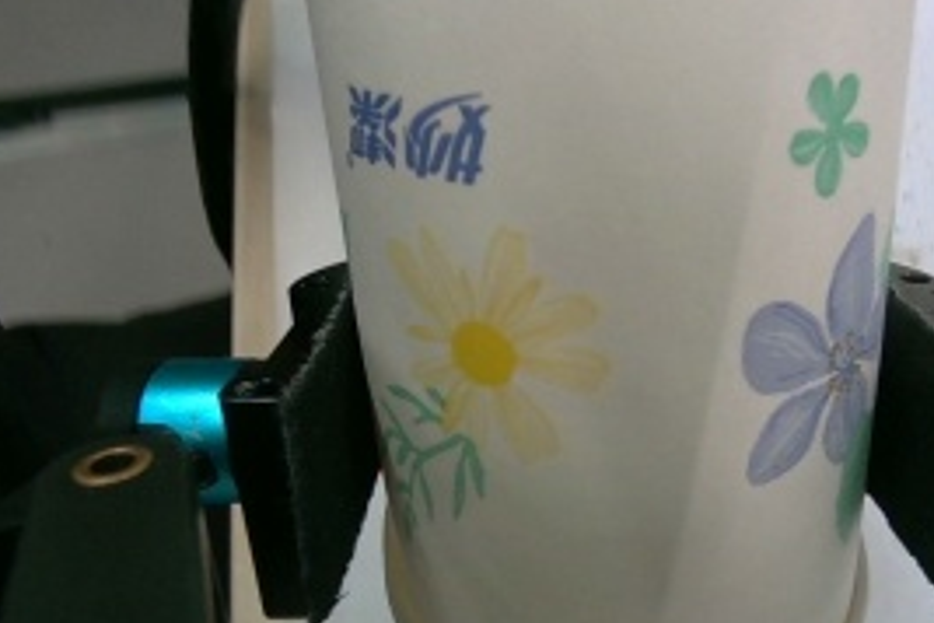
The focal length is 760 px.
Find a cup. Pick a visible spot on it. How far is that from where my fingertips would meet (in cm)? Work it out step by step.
Where the fingertips would meet: pixel (608, 396), depth ≈ 11.2 cm
Cup: pixel (613, 285), depth ≈ 6.8 cm
Ahead = object depth - fingertip depth = 6.8 - 11.2 = -4.4 cm
Right of the fingertips ≈ -0.3 cm
Down from the fingertips ≈ -1.3 cm
Distance = √(ahead² + right² + down²) = √((-4.4)² + (-0.3)² + (-1.3)²) = 4.6 cm
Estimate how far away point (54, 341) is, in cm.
34.9
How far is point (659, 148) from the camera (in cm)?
6.4
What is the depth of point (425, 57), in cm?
6.5
